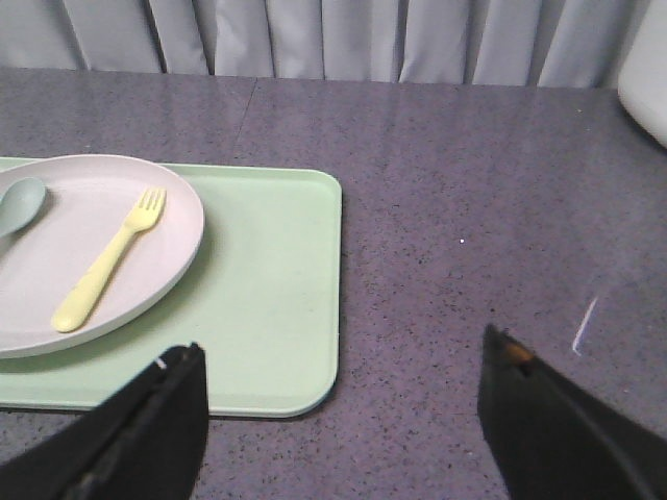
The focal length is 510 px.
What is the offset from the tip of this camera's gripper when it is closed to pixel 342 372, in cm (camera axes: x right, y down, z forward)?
(0.5, 5.8, 22.8)

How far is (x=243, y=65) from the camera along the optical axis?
2.274ft

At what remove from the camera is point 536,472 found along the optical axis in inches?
3.47

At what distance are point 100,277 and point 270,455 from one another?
19.9cm

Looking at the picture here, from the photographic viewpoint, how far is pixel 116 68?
2.324 feet

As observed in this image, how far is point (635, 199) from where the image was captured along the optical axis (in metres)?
0.501

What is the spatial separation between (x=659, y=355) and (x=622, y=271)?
0.085m

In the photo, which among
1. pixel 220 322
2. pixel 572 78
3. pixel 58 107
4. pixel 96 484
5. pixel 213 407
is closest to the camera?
pixel 96 484

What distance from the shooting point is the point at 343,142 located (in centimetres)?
57.5

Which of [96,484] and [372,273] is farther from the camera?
[372,273]

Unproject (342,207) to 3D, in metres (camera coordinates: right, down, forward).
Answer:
(0.011, -0.028, 0.483)

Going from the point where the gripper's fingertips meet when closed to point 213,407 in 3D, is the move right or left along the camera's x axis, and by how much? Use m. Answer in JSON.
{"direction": "left", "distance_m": 0.074}

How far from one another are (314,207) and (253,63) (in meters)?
0.310

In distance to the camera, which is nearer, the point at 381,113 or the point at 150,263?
the point at 150,263

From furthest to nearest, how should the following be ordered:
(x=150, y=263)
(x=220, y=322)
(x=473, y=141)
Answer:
(x=473, y=141) → (x=150, y=263) → (x=220, y=322)

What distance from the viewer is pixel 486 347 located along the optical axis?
4.40 inches

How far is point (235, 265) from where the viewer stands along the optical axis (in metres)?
0.418

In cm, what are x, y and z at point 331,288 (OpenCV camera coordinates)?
(0.1, 3.9, 39.9)

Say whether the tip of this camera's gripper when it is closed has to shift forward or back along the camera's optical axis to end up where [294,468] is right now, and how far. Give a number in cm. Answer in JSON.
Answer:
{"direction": "forward", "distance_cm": 17.9}

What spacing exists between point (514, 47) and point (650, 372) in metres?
0.460

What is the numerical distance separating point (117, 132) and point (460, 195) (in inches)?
15.02

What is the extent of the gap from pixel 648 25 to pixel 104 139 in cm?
60.5

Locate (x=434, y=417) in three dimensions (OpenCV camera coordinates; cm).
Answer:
(6.5, 11.2, 32.1)

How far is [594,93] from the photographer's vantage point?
682 millimetres

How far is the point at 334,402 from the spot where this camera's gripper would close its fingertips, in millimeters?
223

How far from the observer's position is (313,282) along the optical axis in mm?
404

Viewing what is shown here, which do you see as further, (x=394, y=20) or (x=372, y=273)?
(x=394, y=20)
